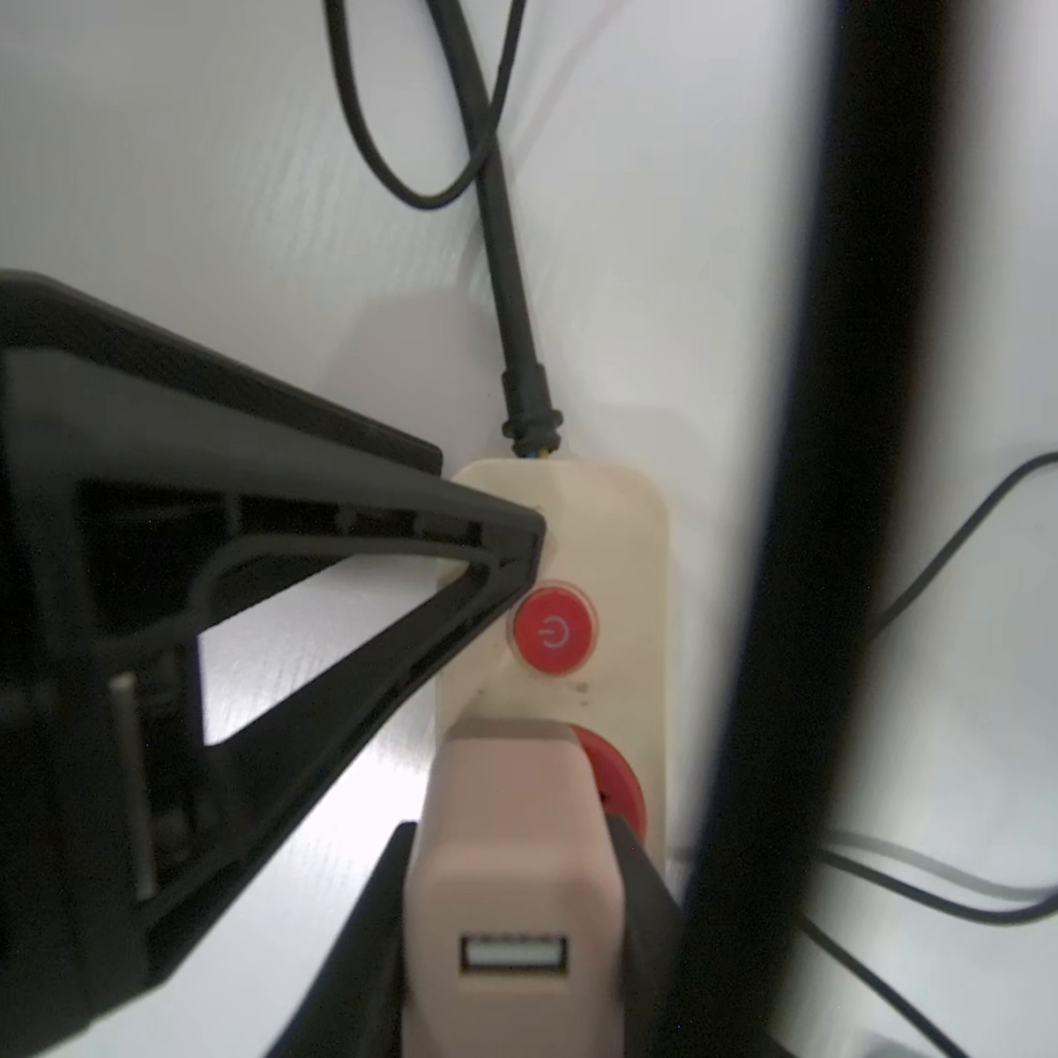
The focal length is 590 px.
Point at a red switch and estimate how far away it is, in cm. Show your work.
Location: (555, 614)
Edge pixels: (512, 630), (595, 630)
Span in pixels = 595 - 512 = 83 px
Real span ≈ 1.5 cm
Depth = focal length · real span / span in pixels = 590 · 1.5 / 83 = 10.7 cm
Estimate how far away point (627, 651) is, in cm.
11.1
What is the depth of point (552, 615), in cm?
11.0
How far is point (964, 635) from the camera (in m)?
0.142
